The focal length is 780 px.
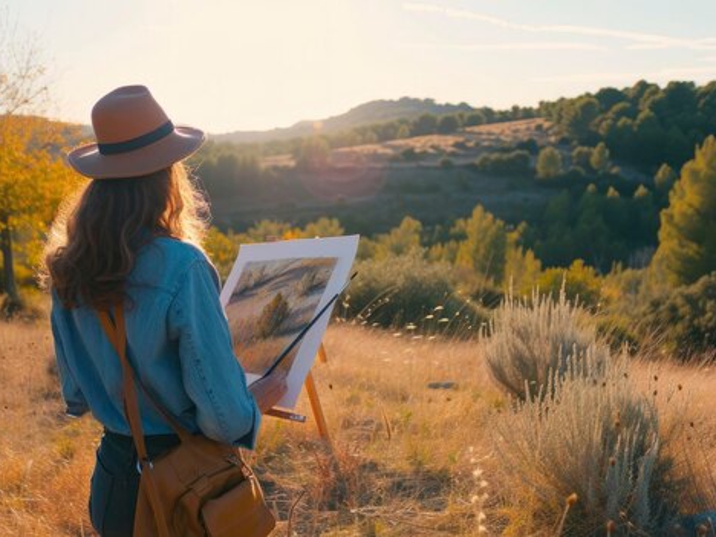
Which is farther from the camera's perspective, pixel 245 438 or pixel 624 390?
pixel 624 390

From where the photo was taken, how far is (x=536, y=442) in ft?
12.0

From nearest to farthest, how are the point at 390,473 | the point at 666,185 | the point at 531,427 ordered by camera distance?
the point at 531,427, the point at 390,473, the point at 666,185

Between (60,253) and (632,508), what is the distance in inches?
109

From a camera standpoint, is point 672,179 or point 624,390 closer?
point 624,390

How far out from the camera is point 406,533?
383cm

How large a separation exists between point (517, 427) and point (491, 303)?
16442mm

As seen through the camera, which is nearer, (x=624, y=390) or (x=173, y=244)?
(x=173, y=244)

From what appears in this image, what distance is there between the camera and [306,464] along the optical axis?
487 cm

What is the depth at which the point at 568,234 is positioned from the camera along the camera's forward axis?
5333 centimetres

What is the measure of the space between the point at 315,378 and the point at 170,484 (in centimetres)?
556

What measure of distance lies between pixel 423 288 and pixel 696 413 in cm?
985

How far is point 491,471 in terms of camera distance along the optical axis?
14.1ft

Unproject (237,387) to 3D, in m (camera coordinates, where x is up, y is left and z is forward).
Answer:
(-0.30, 0.30, 1.96)

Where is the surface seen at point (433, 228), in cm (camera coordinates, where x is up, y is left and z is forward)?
(312, -593, 6096)

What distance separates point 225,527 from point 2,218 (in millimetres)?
14137

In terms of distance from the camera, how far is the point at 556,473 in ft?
11.9

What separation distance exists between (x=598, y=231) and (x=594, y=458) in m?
53.0

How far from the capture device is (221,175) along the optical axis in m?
70.5

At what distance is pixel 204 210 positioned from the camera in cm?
239

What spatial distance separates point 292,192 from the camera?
73.6m

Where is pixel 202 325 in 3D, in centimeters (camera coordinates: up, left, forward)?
(-14, 38, 189)

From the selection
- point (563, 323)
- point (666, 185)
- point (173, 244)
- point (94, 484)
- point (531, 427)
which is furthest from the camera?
point (666, 185)
